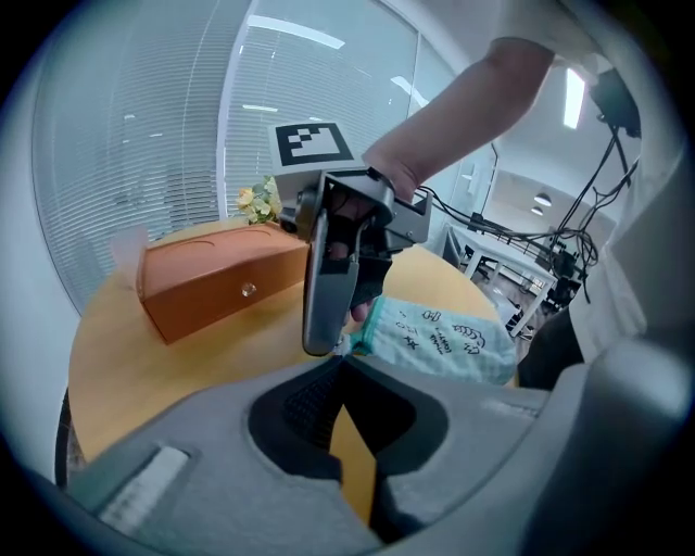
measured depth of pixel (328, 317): 11.0cm
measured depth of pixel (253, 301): 21.8cm
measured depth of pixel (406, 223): 13.8cm
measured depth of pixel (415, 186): 15.0cm
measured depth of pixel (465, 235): 135.0cm
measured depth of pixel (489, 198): 262.2cm
